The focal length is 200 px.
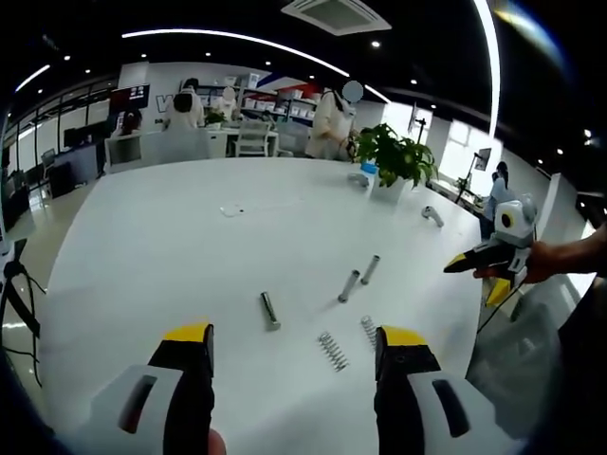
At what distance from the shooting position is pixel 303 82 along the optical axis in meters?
4.894

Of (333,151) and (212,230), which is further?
(333,151)

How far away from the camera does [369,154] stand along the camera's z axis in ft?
2.636

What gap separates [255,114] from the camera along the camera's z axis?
4.716 metres

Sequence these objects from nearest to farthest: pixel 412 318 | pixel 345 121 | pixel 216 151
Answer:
pixel 412 318
pixel 345 121
pixel 216 151

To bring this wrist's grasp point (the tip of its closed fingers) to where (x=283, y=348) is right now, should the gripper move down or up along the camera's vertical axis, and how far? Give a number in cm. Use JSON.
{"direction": "down", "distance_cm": 7.8}

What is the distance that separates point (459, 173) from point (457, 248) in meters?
5.049

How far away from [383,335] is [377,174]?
847 millimetres

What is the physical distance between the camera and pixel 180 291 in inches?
9.84

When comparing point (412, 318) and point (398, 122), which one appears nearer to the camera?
point (412, 318)

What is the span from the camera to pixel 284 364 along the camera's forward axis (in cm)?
19.7

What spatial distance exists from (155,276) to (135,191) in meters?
0.429

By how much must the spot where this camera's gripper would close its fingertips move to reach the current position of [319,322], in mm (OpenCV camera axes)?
(25, 61, 143)

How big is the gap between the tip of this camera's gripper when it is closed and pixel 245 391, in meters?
0.128

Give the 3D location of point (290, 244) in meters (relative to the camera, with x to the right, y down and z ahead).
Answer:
(-0.016, 0.017, 0.409)

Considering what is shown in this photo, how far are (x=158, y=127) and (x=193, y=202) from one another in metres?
5.293

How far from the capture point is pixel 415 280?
1.233 feet

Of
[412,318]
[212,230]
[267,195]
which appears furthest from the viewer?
[267,195]

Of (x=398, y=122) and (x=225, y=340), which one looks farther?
(x=398, y=122)

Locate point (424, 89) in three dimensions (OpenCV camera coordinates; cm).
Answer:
(312.5, -363.1, 321.6)

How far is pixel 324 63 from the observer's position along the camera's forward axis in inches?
142.02

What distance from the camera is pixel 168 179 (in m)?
0.604

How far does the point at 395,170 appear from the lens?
73.1cm

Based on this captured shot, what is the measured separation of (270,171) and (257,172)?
8.3cm

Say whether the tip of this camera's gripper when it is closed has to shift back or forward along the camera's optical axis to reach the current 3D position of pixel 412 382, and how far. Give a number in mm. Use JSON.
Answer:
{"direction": "back", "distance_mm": 63}

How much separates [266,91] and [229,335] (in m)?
6.082

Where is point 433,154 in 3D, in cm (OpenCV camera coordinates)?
(369.5, -223.5, 421.9)
